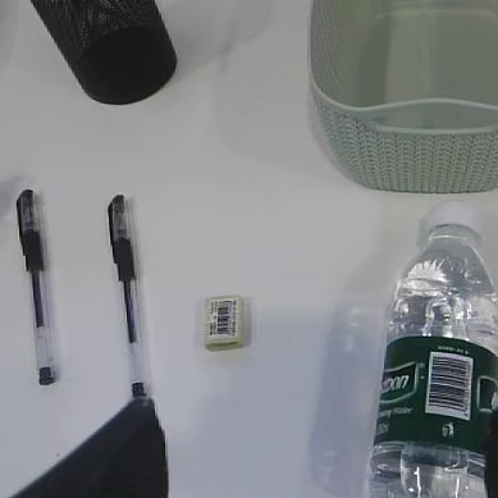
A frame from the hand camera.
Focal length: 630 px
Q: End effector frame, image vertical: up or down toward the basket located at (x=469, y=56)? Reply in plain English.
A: Go up to aim at the basket located at (x=469, y=56).
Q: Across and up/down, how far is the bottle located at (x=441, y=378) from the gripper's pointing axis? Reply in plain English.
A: To line the gripper up with the bottle located at (x=441, y=378) in its own frame, it should move 2.4 inches to the right and 3.7 inches down.
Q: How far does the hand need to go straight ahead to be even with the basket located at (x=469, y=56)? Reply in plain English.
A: 15.8 inches ahead.
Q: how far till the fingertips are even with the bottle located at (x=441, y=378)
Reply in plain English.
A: About 6.1 inches along the axis.
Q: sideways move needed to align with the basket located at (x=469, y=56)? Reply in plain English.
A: About 4.7 inches to the right.
